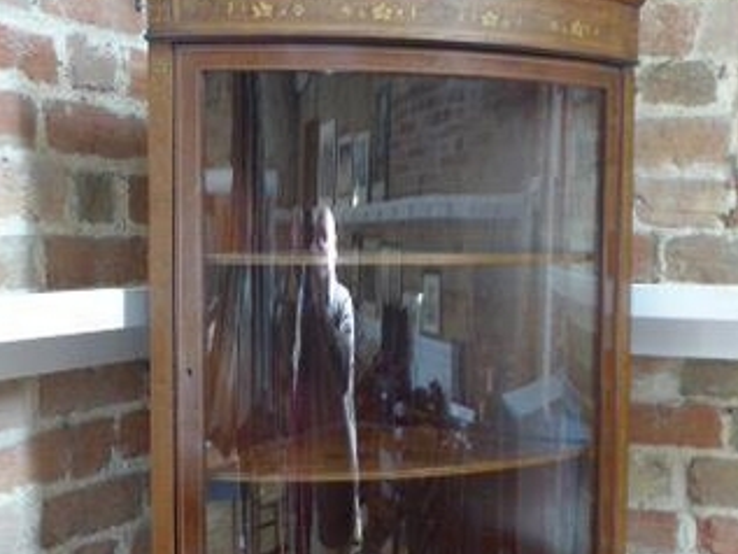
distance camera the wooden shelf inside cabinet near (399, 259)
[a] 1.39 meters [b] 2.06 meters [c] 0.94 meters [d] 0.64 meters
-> b
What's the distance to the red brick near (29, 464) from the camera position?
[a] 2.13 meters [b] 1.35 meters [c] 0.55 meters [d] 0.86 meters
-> a
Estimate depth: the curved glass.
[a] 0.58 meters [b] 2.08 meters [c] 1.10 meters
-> b
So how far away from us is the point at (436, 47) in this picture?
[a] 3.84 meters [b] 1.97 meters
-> b
